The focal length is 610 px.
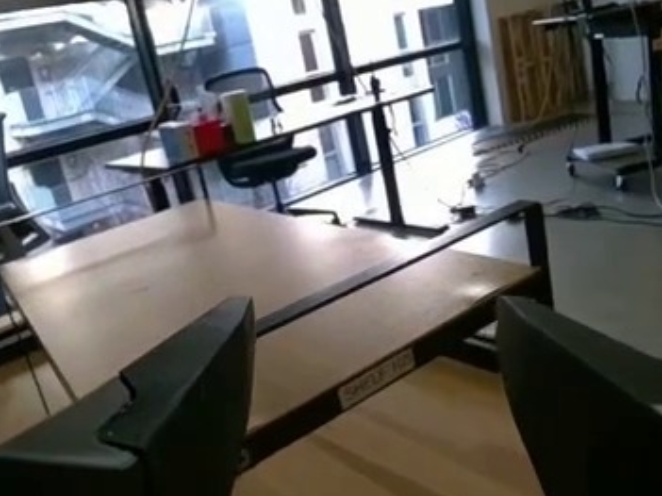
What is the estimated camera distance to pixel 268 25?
12.974 ft

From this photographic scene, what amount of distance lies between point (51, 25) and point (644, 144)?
11.349 feet

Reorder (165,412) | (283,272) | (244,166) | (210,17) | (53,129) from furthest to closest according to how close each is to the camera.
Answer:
(210,17) > (53,129) > (244,166) > (283,272) > (165,412)

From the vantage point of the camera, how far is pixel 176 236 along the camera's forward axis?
486mm

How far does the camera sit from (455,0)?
499.9 centimetres

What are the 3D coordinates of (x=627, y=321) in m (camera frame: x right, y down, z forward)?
(0.974, 0.240, 2.015)

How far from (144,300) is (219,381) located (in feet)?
0.959

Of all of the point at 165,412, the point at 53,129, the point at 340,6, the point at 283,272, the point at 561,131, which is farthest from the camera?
the point at 561,131

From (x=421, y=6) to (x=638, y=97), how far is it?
1.850 metres

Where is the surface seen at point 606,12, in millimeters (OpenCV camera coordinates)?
(1455, -1246, 3145)

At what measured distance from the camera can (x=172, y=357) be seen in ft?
0.264

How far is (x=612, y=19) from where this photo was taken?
315.5 cm

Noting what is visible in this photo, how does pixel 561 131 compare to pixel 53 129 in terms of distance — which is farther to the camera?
pixel 561 131

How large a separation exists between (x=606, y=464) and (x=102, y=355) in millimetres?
265

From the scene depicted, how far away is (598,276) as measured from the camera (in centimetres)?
236.9

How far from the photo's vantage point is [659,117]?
3192 millimetres

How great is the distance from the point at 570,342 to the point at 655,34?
11.492 feet

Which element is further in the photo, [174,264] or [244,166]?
[244,166]

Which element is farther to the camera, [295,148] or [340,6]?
[340,6]

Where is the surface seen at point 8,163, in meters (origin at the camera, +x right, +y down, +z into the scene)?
(-1.681, -0.443, 3.130)

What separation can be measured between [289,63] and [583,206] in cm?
211.8

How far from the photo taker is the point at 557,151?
4.342 metres

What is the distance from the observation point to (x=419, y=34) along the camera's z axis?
482.0 centimetres
